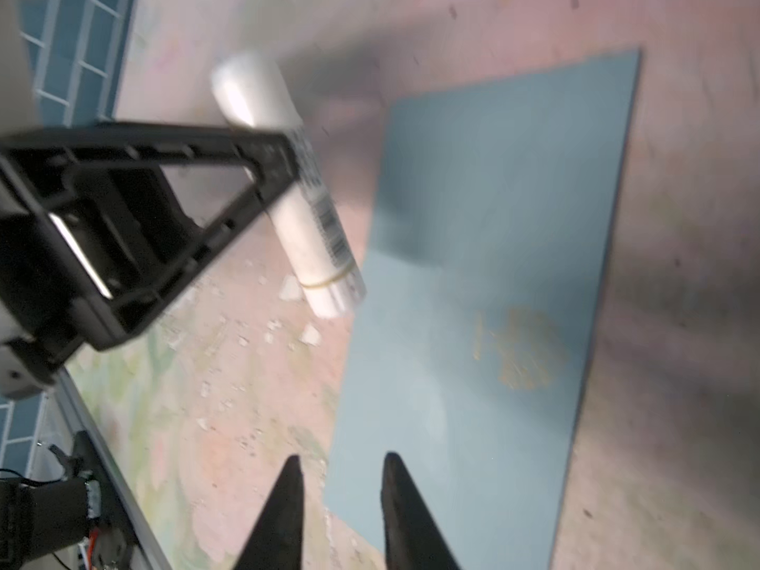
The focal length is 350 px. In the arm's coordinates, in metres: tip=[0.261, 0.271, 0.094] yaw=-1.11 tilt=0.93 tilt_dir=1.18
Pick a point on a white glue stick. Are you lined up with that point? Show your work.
White glue stick: at (308, 231)
Spot straight below the gripper: (462, 419)
Offset right in the picture ≈ -0.023 m
Offset up in the picture ≈ 0.068 m
Picture right, in the arm's axes = (cos(yaw), sin(yaw)) = (cos(-1.11), sin(-1.11)) = (0.445, -0.896)
Picture up, in the arm's axes = (-sin(yaw), cos(yaw)) = (0.896, 0.445)
Move = offset right × picture right + offset up × picture up = -0.023 × (0.445, -0.896) + 0.068 × (0.896, 0.445) = (0.051, 0.051) m
Target = tip + move = (0.261, 0.271) + (0.051, 0.051) = (0.312, 0.322) m
Distance to move = √(0.051² + 0.051²) = 0.072 m
Lined up (within 0.02 m)? 0.072 ≥ 0.02, so no
